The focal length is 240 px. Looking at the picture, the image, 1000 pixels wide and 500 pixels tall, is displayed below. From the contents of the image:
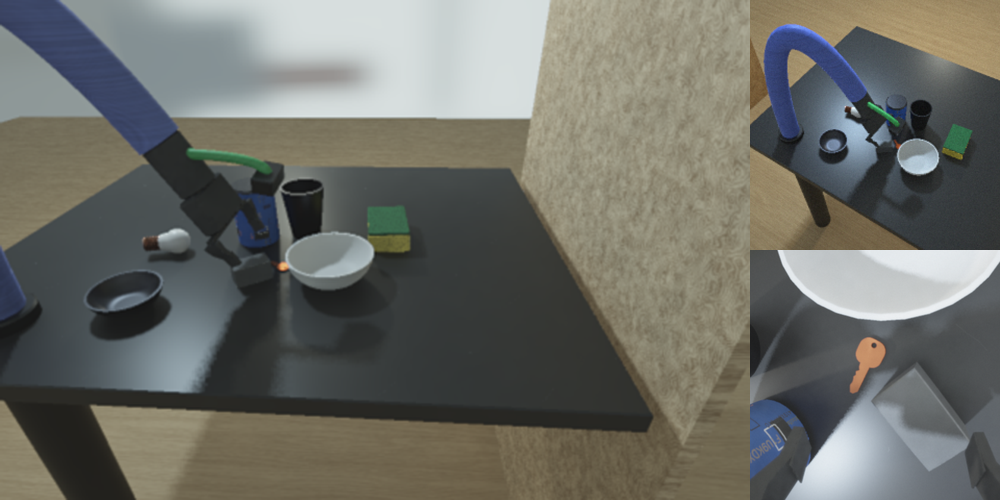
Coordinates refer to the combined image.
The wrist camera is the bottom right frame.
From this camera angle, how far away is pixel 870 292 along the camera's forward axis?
5.51 inches

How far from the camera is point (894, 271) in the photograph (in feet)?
0.476

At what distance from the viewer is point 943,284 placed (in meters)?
0.126

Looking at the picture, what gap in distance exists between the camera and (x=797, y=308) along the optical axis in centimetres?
17.0

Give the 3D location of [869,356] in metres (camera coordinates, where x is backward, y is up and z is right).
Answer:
(-0.160, 0.013, -0.004)

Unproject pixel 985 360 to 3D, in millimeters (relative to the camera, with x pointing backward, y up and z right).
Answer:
(-146, 10, 74)

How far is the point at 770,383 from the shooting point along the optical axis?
18.6 centimetres

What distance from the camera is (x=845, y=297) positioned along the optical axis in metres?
0.132

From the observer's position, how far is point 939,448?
0.129 meters

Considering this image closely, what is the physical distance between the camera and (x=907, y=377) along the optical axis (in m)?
0.127

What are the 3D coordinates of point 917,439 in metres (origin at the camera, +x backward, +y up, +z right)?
(-0.131, -0.038, 0.024)

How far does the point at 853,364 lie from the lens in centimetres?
16.7
